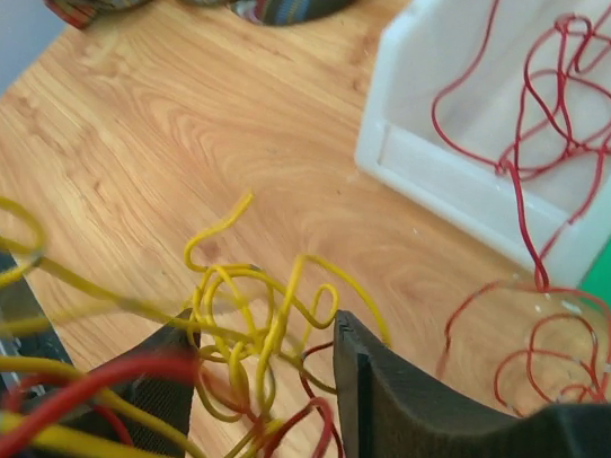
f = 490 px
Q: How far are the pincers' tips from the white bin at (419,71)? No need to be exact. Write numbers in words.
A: Fifteen centimetres.
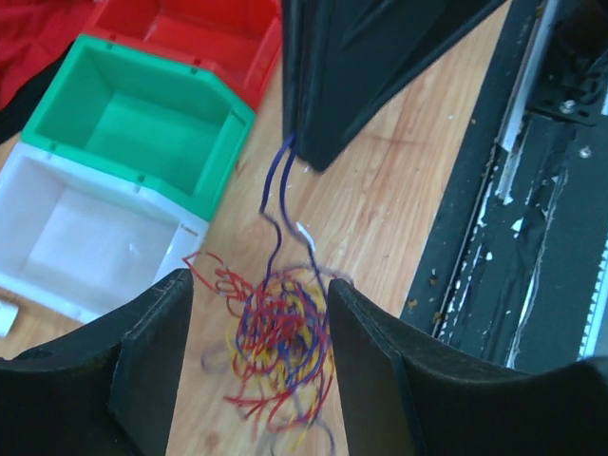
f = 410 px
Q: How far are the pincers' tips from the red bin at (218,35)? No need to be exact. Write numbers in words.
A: Forty-one centimetres.
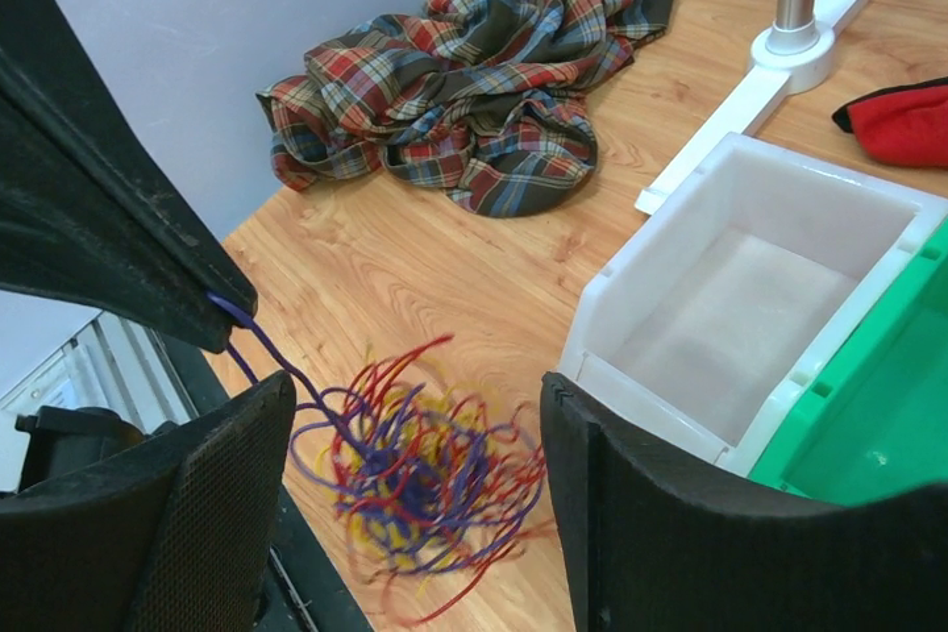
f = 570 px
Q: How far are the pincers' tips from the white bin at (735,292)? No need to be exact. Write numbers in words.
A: Thirty centimetres.
